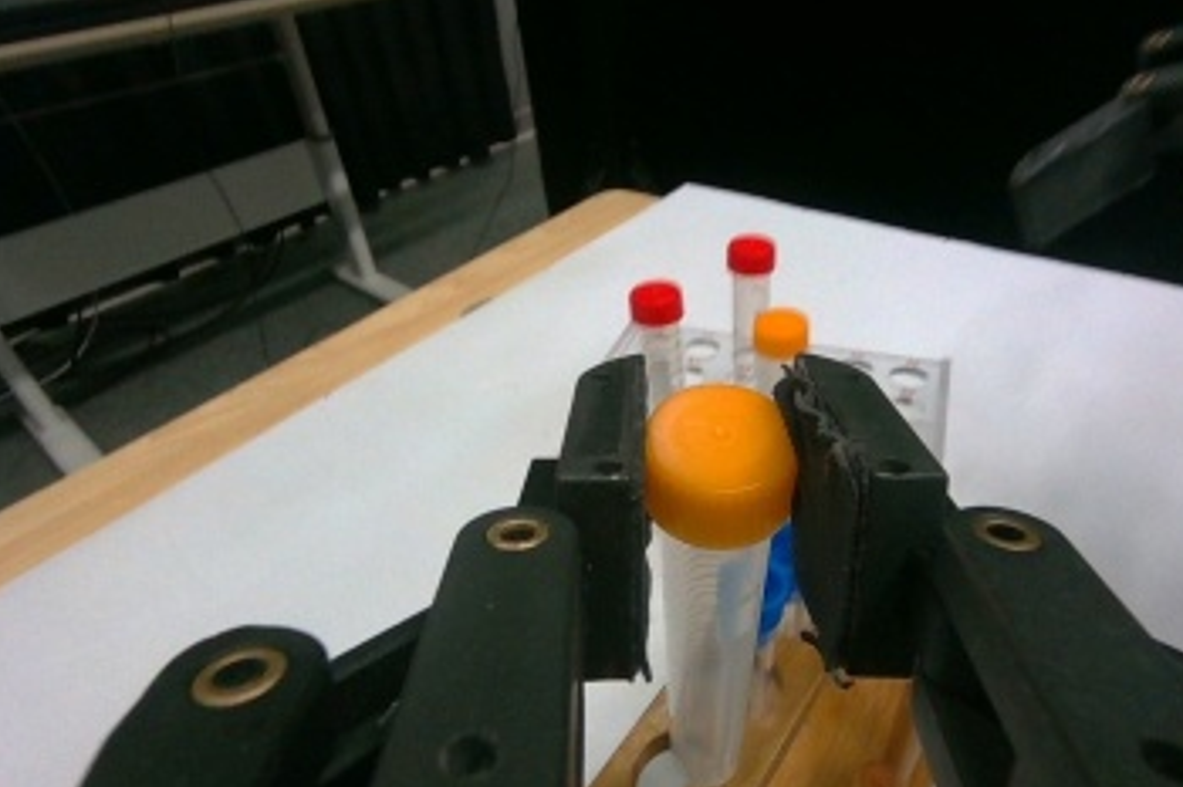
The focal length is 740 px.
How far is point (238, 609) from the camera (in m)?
0.337
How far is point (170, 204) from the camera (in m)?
1.524
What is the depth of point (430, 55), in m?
2.339
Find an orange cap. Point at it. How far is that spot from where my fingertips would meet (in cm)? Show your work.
Where the fingertips would meet: at (711, 444), depth ≈ 11.4 cm
Orange cap: at (721, 447), depth ≈ 8.8 cm
Forward = object depth - fingertip depth = 8.8 - 11.4 = -2.6 cm
Right of the fingertips ≈ -0.1 cm
Down from the fingertips ≈ -0.1 cm
Distance = √(forward² + right² + down²) = √((-2.6)² + (-0.1)² + (-0.1)²) = 2.6 cm
